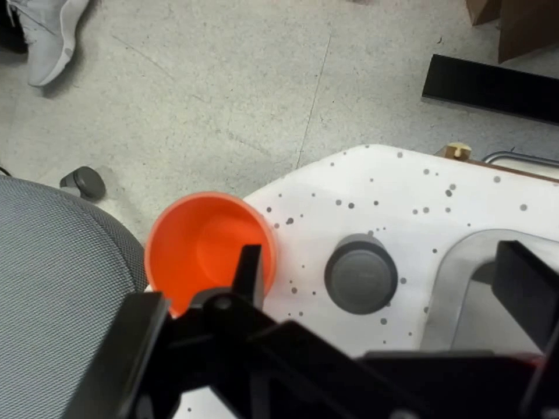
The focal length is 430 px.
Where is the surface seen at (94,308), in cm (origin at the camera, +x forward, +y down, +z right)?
(34.7, 7.8, -14.5)

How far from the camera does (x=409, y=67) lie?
700mm

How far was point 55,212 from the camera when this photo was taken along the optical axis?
1.205ft

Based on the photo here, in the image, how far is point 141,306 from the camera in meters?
0.113

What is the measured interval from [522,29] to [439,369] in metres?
0.676

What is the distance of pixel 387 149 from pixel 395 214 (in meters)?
0.031

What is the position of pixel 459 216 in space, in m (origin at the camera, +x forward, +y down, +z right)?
(0.193, 0.003, 0.083)

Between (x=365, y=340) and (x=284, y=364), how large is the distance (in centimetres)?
12.7

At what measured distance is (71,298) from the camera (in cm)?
35.2

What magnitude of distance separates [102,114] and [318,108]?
412 millimetres

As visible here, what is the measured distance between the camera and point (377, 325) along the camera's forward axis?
199 mm

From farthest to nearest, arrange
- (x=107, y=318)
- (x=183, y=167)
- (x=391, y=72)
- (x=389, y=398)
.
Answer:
(x=183, y=167) > (x=391, y=72) > (x=107, y=318) > (x=389, y=398)

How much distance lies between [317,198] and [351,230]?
2.2 cm

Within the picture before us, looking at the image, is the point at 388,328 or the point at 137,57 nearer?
the point at 388,328

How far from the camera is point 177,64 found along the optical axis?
0.794m

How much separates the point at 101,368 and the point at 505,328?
231 millimetres

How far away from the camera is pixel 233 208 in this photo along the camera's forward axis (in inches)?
7.70

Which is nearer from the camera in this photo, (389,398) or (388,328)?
(389,398)

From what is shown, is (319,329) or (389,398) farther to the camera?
(319,329)

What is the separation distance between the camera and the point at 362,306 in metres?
0.154

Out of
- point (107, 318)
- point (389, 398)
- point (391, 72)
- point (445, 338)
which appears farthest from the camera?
point (391, 72)

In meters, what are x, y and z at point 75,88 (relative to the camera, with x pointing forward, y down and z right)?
(0.844, -0.231, -0.388)

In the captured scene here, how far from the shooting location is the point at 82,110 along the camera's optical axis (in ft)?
2.760
